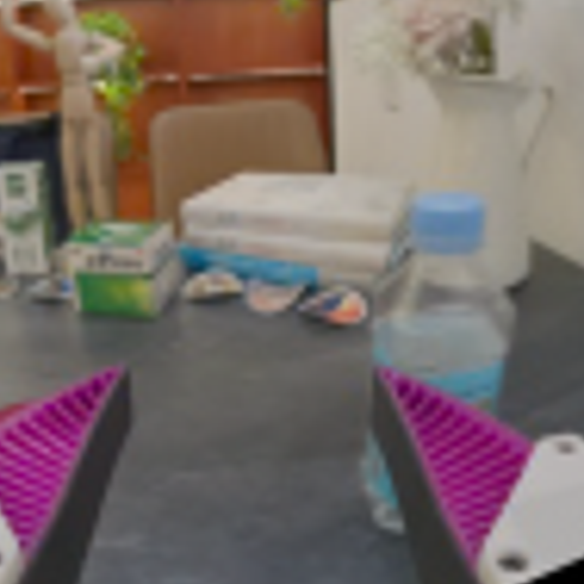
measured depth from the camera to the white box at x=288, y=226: 55.4 centimeters.
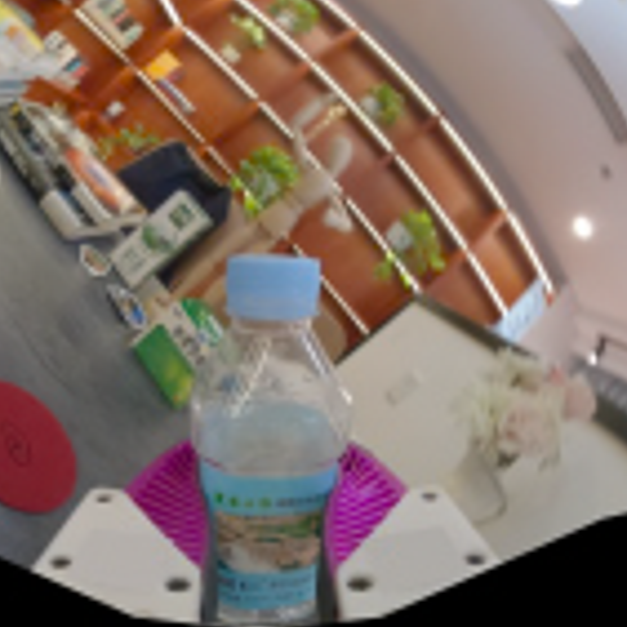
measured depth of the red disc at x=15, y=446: 16.5 centimeters.
